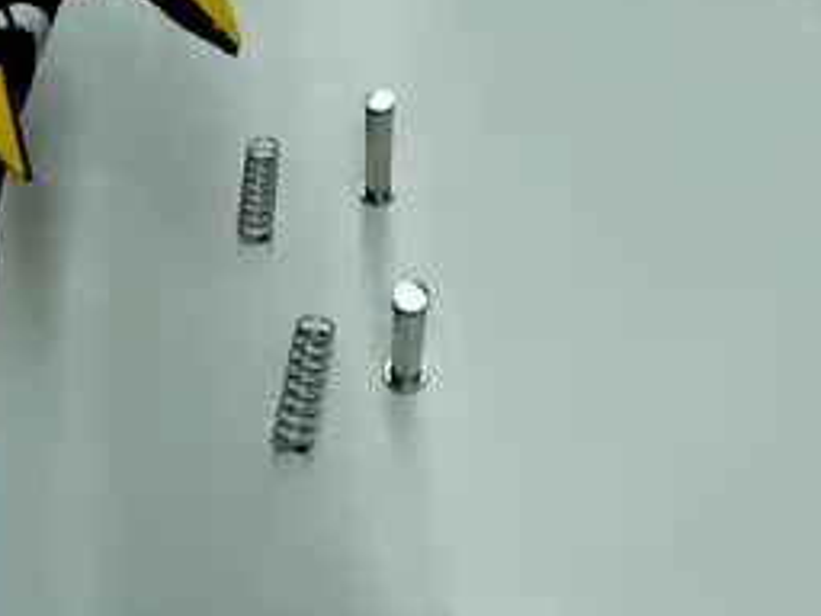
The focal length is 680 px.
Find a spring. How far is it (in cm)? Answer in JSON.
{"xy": [299, 405], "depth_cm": 24.6}
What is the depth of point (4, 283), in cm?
25.1
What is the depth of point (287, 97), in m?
0.31
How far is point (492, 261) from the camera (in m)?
0.28
